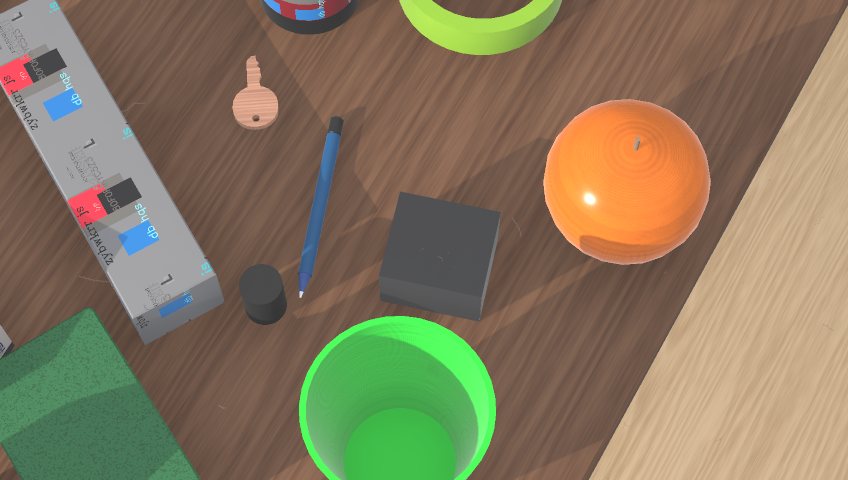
[INFO] true width of the block at [439, 256]: 5.3 centimetres
[INFO] grip width for the cap at [263, 294]: 2.1 centimetres
